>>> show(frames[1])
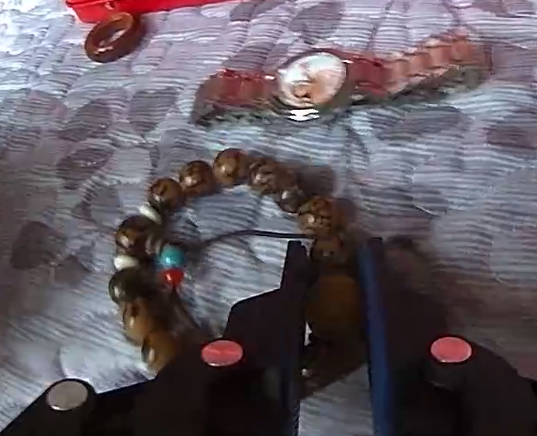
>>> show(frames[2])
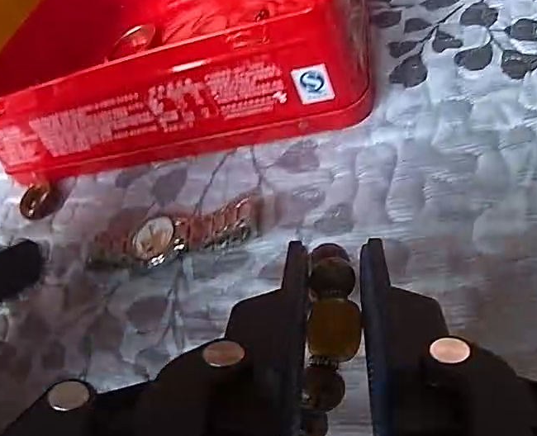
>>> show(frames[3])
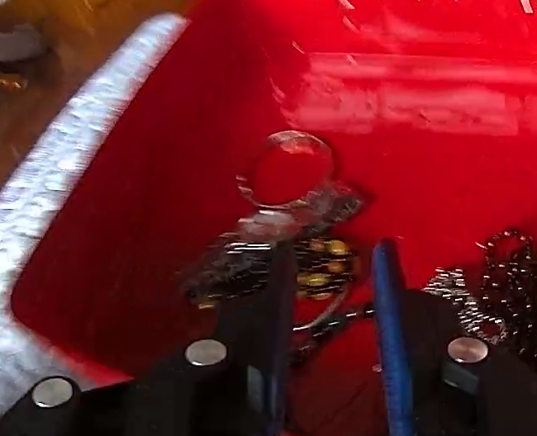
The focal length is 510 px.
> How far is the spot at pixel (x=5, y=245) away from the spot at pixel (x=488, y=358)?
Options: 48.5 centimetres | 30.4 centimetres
30.4 centimetres
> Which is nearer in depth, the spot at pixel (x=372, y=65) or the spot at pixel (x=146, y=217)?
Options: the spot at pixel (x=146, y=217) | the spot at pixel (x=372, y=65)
the spot at pixel (x=146, y=217)
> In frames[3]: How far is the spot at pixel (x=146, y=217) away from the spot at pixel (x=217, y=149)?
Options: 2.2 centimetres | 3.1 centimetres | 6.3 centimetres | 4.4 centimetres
6.3 centimetres
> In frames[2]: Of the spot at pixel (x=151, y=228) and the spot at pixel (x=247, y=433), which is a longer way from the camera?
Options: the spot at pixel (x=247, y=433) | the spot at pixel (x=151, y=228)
the spot at pixel (x=151, y=228)
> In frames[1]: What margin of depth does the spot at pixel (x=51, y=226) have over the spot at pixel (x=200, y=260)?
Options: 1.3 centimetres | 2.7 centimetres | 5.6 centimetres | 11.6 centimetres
2.7 centimetres
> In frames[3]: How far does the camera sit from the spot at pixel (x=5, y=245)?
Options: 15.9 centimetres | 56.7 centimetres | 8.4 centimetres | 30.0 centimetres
30.0 centimetres
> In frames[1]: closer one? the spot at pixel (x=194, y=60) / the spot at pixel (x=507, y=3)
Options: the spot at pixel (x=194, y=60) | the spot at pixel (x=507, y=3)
the spot at pixel (x=507, y=3)
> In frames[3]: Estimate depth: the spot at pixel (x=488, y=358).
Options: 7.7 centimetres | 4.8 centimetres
7.7 centimetres
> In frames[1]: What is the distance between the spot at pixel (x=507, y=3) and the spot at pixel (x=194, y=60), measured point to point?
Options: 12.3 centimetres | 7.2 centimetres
12.3 centimetres
